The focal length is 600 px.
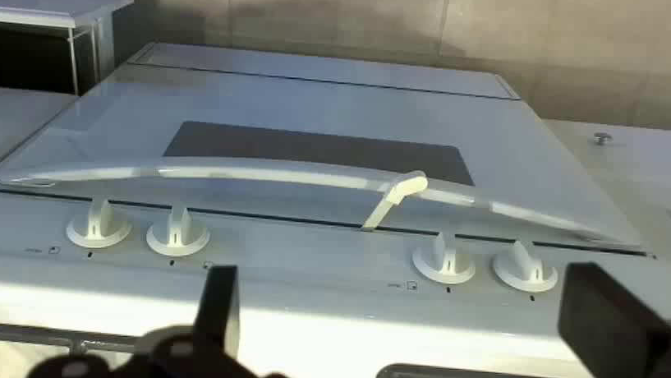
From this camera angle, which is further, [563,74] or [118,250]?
[563,74]

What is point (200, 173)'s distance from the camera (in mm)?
609

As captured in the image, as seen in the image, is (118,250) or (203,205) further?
(203,205)

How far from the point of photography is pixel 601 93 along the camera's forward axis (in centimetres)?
131.4

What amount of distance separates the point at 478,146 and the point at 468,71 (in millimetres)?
424

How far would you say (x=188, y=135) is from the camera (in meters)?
0.794

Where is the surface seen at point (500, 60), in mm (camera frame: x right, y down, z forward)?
(338, -265, 1287)

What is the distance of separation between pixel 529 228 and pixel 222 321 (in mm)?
548

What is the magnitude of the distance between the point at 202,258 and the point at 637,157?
2.618 ft

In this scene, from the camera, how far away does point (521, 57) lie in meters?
1.284

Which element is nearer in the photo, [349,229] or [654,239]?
[349,229]

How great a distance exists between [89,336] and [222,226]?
0.520 feet

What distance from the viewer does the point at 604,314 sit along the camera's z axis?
14.2cm

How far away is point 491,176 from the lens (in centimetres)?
76.2

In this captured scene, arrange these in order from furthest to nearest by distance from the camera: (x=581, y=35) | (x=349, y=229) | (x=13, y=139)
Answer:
(x=581, y=35) → (x=13, y=139) → (x=349, y=229)

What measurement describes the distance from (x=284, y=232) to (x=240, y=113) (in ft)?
1.151

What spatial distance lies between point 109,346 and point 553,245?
0.432 m

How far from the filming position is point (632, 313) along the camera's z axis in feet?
0.434

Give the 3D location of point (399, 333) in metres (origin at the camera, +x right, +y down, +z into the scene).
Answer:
(0.054, 0.123, 0.515)

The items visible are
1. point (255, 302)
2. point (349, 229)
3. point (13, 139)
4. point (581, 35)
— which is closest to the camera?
point (255, 302)

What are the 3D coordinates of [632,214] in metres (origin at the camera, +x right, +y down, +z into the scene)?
(0.395, 0.035, 0.837)

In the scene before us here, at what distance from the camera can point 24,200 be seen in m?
0.586

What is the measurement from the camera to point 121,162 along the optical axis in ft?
2.031
